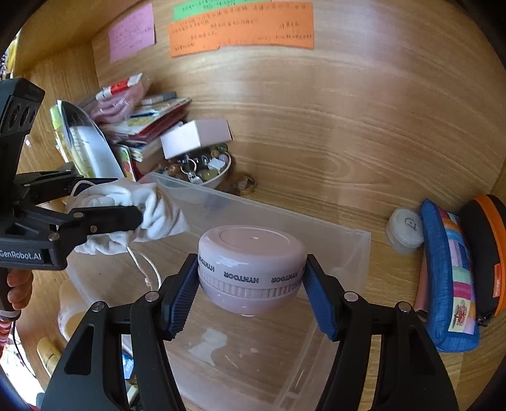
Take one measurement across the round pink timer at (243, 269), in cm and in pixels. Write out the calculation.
Real span ≈ 5.4 cm
Endpoints: (198, 266), (302, 275)
Apparent span = √((302 - 198)² + (275 - 266)²) = 104 px
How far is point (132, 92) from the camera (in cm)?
20.1
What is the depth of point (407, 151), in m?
0.175
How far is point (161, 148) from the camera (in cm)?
25.1
